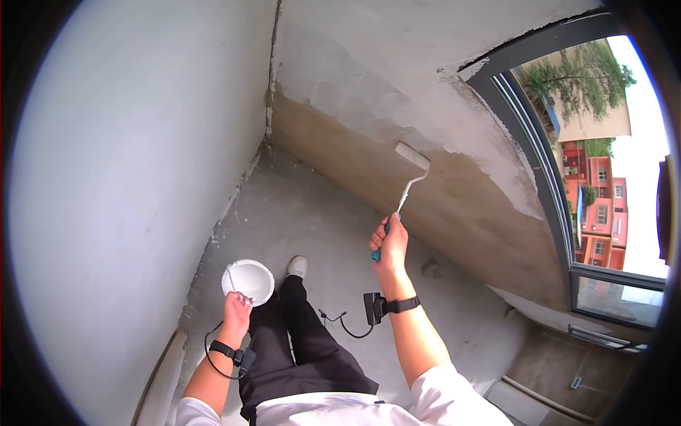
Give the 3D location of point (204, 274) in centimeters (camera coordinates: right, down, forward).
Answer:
(-72.5, 33.7, 95.2)

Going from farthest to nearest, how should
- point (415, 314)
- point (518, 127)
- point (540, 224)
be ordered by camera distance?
1. point (540, 224)
2. point (415, 314)
3. point (518, 127)

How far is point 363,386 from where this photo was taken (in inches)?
17.07

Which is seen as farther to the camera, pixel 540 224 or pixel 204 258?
pixel 204 258

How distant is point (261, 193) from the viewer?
108.4 cm

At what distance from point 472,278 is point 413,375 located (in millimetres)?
1555

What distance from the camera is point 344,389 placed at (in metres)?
0.427

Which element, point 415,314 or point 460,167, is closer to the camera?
point 415,314

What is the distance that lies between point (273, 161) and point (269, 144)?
0.095m

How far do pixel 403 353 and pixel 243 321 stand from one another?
383 mm

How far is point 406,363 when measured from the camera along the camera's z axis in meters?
0.336

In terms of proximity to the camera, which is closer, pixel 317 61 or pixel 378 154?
pixel 317 61

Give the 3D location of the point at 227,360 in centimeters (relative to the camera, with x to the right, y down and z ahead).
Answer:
(-24.2, 31.8, 33.6)

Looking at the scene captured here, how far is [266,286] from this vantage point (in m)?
0.720

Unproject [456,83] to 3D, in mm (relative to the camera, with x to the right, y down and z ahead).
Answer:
(180, -200, 264)

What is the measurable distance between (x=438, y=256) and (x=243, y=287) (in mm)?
1428

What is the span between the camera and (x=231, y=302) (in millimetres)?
451

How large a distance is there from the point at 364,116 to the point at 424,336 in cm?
50.0

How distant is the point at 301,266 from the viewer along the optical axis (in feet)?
3.704

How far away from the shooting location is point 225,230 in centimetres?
102.1

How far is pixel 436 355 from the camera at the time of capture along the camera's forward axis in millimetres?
317

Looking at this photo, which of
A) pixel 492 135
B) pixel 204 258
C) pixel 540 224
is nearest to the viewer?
pixel 492 135

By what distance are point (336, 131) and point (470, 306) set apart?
5.945 feet
